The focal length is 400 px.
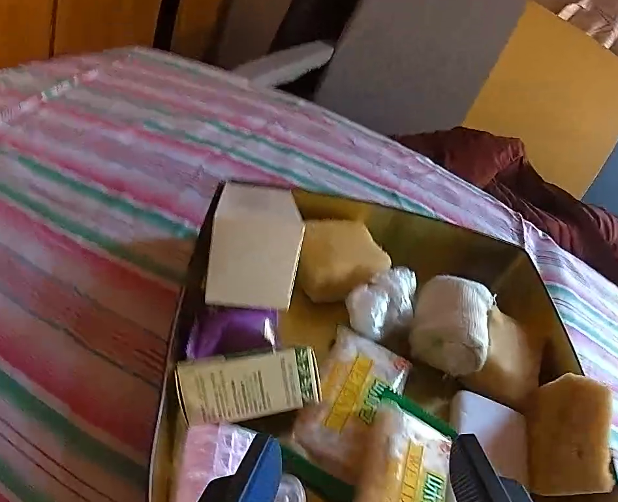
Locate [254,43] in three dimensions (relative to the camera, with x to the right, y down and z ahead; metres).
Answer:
(-0.212, -0.751, 1.303)

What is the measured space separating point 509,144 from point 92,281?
647mm

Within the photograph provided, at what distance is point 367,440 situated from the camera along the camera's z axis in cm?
19.4

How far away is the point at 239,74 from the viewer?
0.666m

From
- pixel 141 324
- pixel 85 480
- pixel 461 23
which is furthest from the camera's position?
pixel 461 23

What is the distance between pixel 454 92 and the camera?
0.918m

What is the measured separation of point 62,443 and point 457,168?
61.4 centimetres

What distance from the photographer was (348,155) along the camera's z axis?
18.96 inches

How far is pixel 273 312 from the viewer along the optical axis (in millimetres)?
242

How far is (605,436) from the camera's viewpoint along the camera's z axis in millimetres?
183

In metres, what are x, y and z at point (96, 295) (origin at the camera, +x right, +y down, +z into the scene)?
(-0.150, 0.024, 0.255)

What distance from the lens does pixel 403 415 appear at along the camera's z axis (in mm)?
196

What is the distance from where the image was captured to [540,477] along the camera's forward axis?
18.6cm

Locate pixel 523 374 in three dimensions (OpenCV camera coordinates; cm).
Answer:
(15.4, 8.4, 25.0)

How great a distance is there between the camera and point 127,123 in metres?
0.433

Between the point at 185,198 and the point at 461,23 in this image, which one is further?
the point at 461,23

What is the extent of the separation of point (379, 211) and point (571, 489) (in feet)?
0.819

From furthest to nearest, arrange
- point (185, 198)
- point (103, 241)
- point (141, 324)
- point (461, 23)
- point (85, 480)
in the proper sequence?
point (461, 23), point (185, 198), point (103, 241), point (141, 324), point (85, 480)

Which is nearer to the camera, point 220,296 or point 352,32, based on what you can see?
point 220,296

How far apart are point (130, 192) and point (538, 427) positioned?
380 mm

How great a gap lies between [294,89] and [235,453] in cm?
104.4

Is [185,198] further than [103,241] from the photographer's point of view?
Yes

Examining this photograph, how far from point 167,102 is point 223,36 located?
1.027 meters
